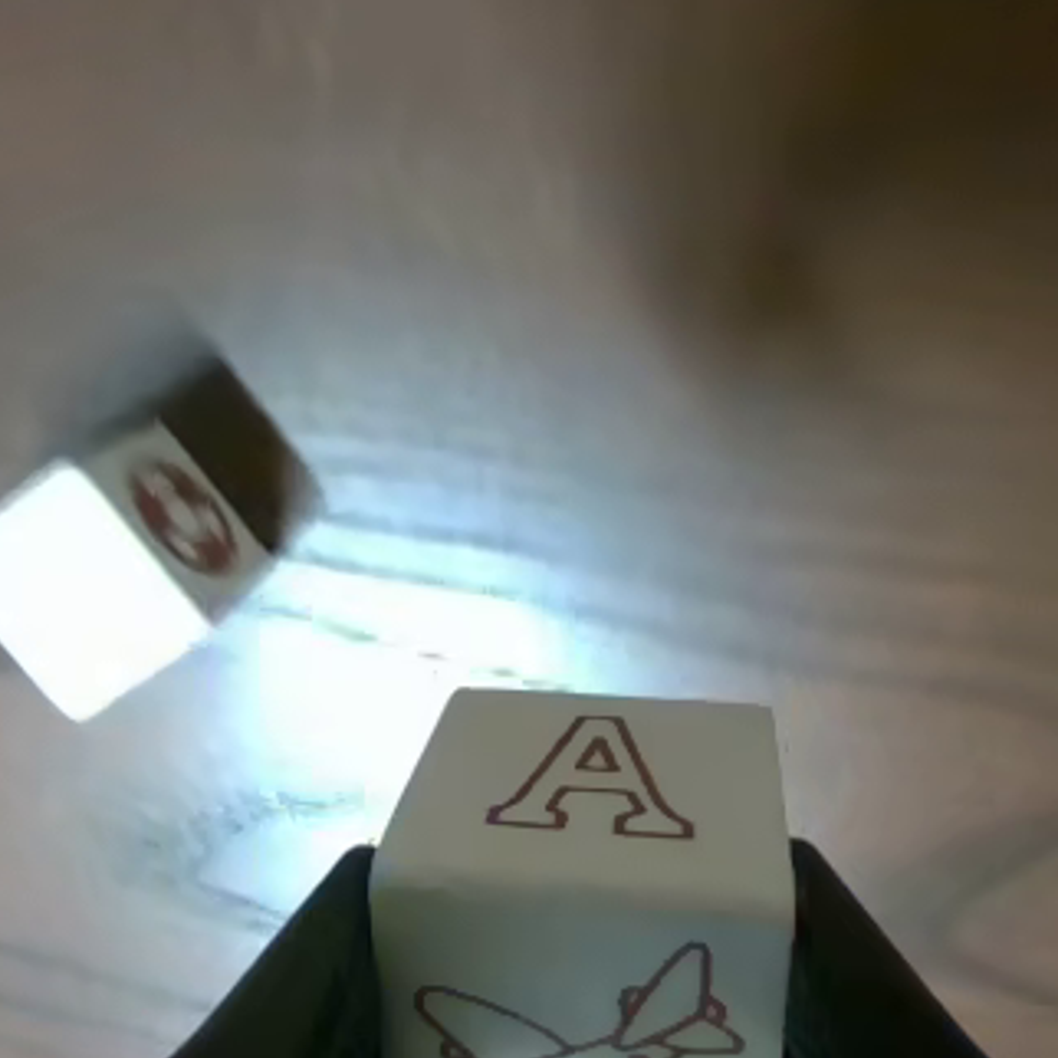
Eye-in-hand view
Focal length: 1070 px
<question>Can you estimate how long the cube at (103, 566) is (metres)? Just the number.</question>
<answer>0.052</answer>
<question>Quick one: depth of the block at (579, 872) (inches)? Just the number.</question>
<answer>3.1</answer>
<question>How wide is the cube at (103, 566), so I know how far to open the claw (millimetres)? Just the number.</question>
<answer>31</answer>
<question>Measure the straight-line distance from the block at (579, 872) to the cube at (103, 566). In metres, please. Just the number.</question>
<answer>0.103</answer>
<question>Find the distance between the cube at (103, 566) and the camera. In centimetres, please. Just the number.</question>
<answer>15.3</answer>
